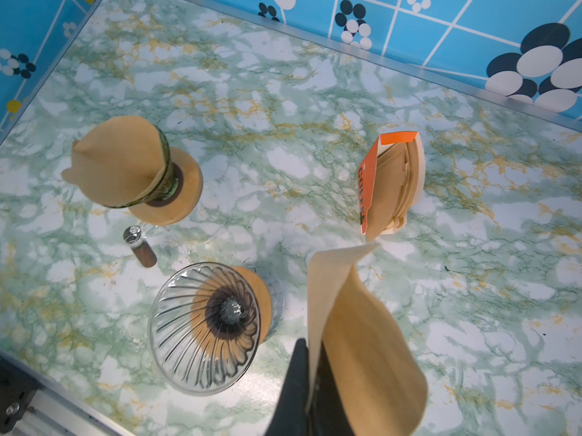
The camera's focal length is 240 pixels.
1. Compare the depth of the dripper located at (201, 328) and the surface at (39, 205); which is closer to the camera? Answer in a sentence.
Looking at the dripper located at (201, 328) and the surface at (39, 205), the camera sits closer to the dripper located at (201, 328).
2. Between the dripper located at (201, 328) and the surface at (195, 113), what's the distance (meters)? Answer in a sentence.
Taking depth into account, the dripper located at (201, 328) and the surface at (195, 113) are 0.379 meters apart.
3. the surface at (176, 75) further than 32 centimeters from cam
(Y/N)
Y
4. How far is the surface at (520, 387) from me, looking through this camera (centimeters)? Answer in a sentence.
Seen from the camera, the surface at (520, 387) lies at a depth of 33.3 centimeters.
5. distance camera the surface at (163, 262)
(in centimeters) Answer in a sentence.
Looking through the camera, the surface at (163, 262) is about 43.4 centimeters away.
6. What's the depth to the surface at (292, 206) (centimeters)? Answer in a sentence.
The surface at (292, 206) lies at roughly 42.6 centimeters from the camera.
